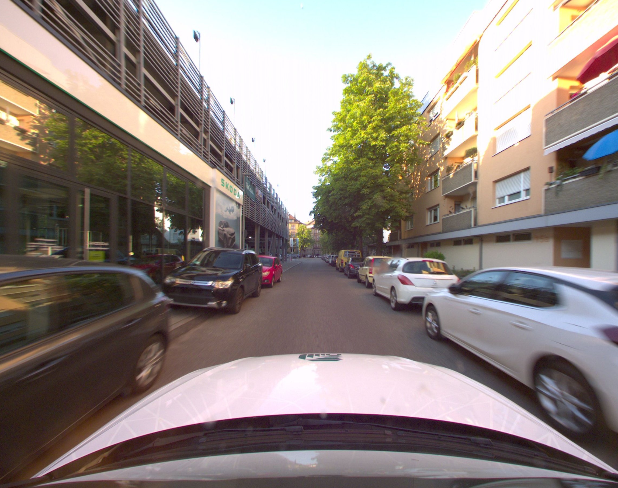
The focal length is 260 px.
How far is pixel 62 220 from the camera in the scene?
71.2 ft

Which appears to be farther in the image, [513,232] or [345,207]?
[345,207]

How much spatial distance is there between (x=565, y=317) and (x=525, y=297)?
0.59 m

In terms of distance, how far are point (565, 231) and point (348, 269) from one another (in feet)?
35.3

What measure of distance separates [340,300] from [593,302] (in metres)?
6.42

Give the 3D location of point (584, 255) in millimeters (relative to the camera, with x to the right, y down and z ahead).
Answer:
(11097, 458, 10150)

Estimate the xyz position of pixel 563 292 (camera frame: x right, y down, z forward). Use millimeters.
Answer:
(2477, 468, 2441)

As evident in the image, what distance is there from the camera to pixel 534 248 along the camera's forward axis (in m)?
11.1

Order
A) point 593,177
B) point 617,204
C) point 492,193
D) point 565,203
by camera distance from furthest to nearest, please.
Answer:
1. point 492,193
2. point 565,203
3. point 593,177
4. point 617,204

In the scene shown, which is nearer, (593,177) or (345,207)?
(593,177)

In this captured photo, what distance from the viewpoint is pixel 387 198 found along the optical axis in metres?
17.3

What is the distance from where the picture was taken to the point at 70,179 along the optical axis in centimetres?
611

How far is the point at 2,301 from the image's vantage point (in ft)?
9.22

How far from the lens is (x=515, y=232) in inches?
483

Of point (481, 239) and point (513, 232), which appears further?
point (481, 239)

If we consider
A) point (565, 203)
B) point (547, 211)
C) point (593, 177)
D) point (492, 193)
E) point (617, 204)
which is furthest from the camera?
point (492, 193)

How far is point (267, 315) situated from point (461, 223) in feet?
48.3

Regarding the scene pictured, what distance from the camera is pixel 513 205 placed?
12.3m

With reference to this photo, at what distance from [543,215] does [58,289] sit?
13557 mm

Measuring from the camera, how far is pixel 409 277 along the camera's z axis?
6723mm

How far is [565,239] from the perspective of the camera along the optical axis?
1021 cm

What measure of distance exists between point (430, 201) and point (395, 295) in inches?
678

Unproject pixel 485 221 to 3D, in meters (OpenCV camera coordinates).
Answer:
(9.89, -1.21, 14.34)
